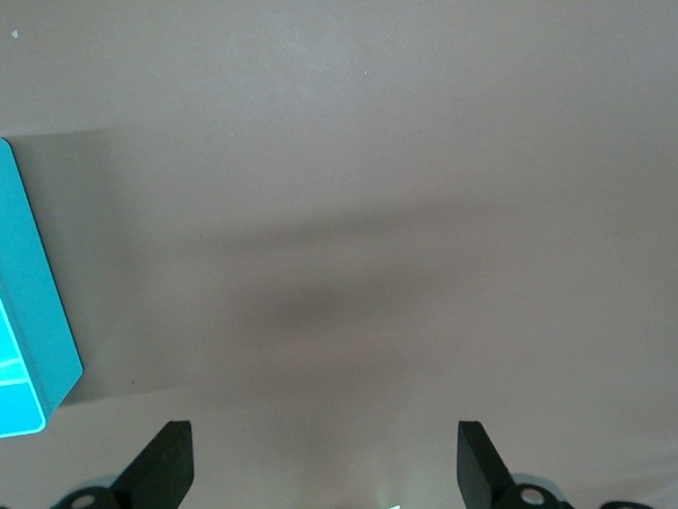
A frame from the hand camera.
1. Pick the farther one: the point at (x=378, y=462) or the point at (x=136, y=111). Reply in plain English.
Between the point at (x=378, y=462) and the point at (x=136, y=111), the object deeper in the scene is the point at (x=378, y=462).
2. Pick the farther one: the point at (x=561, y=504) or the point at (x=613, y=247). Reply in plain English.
Between the point at (x=561, y=504) and the point at (x=613, y=247), the object deeper in the scene is the point at (x=613, y=247).
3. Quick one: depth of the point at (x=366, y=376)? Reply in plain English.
From the viewpoint of this photo, the point at (x=366, y=376) is 61.1 cm away.
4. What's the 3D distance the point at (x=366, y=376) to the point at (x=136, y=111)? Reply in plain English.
The Euclidean distance from the point at (x=366, y=376) to the point at (x=136, y=111) measures 43.1 cm.
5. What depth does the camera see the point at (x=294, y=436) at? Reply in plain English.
From the viewpoint of this photo, the point at (x=294, y=436) is 63.6 cm away.
